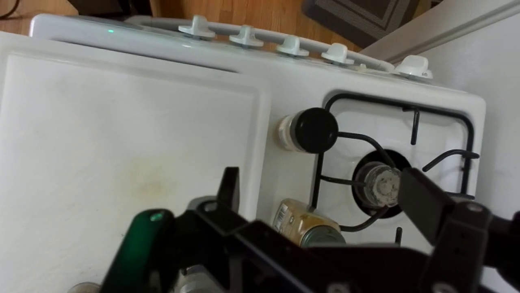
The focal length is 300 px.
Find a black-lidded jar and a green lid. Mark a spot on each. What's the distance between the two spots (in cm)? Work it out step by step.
Black-lidded jar: at (316, 130), depth ≈ 29.4 cm
Green lid: at (324, 237), depth ≈ 28.9 cm
Difference across the image ≈ 10.4 cm
Depth difference = 29.4 - 28.9 = 0.5 cm
Distance = √(difference across the image² + depth difference²) = √(10.4² + 0.5²) = 10.4 cm
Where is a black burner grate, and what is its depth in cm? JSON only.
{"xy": [470, 134], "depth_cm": 48.3}
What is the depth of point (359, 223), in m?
0.44
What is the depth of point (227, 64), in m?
0.36
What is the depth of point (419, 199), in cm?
13.9
